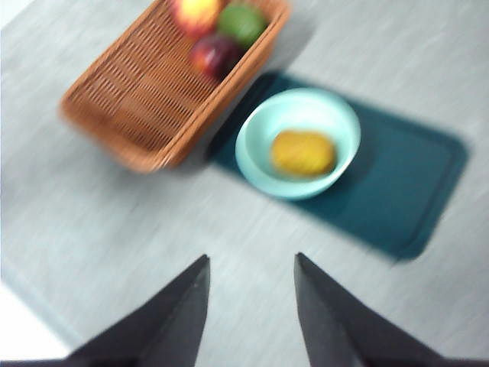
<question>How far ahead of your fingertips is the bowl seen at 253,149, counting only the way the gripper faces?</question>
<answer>approximately 10.4 in</answer>
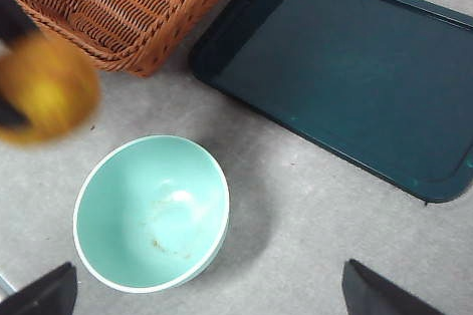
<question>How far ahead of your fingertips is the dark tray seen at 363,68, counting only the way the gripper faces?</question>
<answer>approximately 11.5 in</answer>
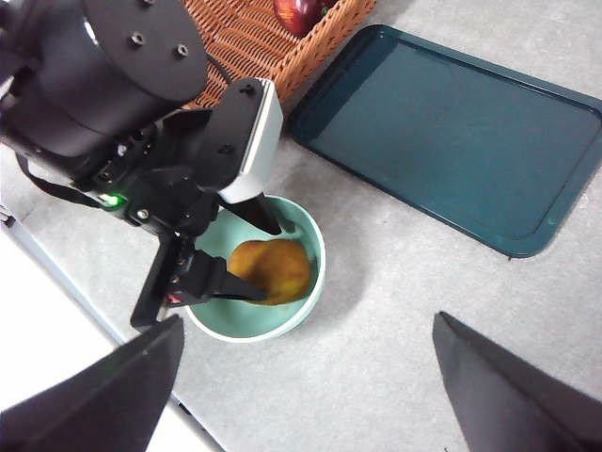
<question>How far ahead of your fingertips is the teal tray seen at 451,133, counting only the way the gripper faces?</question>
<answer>approximately 11.5 in</answer>
